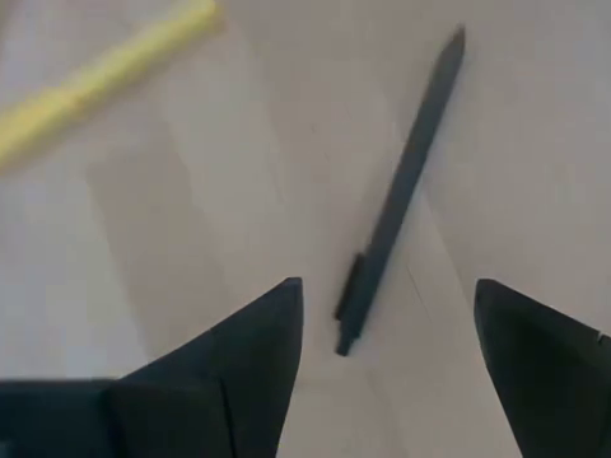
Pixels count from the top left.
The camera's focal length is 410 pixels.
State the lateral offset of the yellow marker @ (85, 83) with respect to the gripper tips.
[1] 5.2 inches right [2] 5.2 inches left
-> [2] 5.2 inches left
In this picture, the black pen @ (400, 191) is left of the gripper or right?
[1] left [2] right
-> [2] right
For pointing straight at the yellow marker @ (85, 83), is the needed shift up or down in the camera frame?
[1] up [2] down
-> [1] up
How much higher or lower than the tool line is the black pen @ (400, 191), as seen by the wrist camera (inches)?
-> 0.3 inches up
